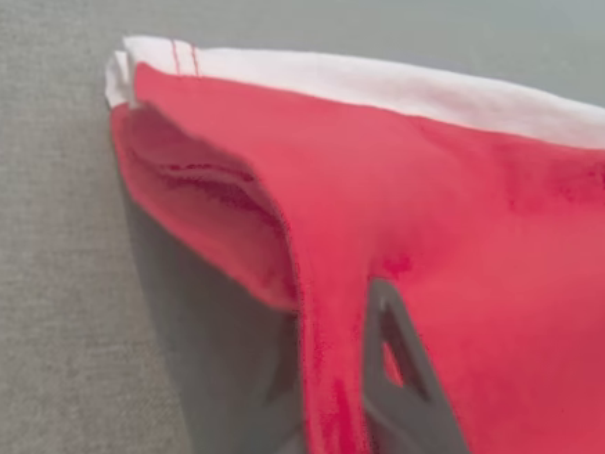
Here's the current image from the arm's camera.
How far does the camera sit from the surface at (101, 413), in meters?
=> It's about 0.137 meters away.
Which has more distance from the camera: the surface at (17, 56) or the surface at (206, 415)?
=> The more distant is the surface at (17, 56).
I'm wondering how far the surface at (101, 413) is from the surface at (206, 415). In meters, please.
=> 0.020 meters
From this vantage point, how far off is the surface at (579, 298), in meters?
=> About 0.158 meters.
